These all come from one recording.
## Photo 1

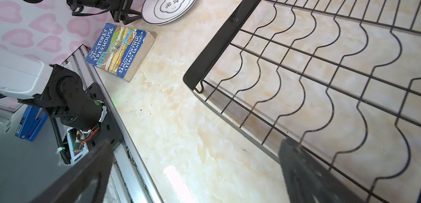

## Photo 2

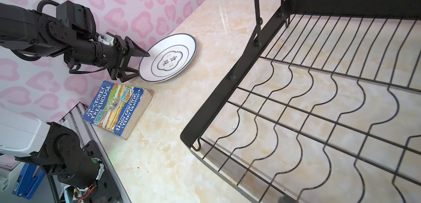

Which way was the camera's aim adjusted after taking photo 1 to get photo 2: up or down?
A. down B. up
B
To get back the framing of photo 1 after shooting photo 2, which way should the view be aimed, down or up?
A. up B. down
B
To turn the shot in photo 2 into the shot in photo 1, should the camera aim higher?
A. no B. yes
A
